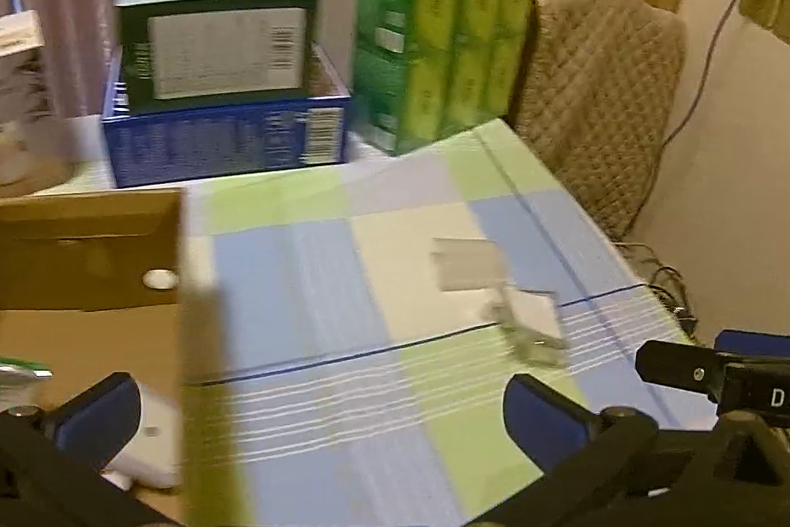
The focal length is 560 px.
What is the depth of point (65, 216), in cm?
39.9
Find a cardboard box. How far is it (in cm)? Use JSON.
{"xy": [216, 18], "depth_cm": 50.3}
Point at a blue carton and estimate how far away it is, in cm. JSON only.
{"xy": [286, 133], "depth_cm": 61.4}
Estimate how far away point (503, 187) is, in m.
0.657
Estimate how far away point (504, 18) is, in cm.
66.1
